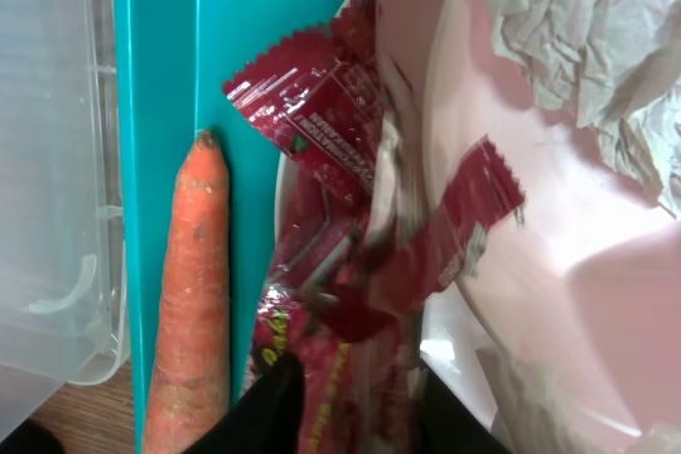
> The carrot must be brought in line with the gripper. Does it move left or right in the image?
right
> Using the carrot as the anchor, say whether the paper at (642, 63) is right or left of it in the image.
right
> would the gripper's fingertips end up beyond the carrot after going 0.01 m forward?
No
